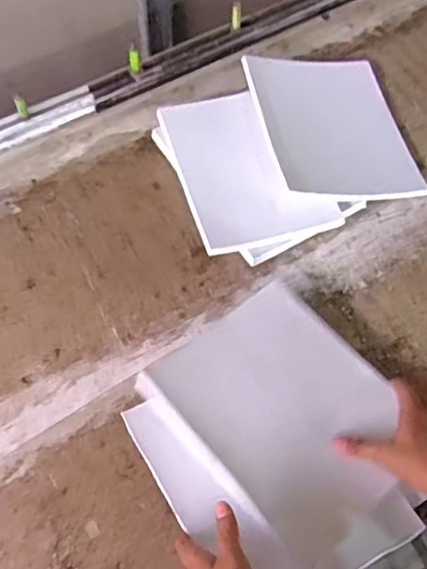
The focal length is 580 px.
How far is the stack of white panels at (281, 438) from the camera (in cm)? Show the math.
Edge pixels: (208, 324), (376, 509)
True size: about 28.1 cm
Apparent size = sqrt((376 - 208)^2 + (509 - 324)^2) = 250 px
Distance = focal length * true size / apparent size = 580 * 28.1 / 250 = 65.2 cm
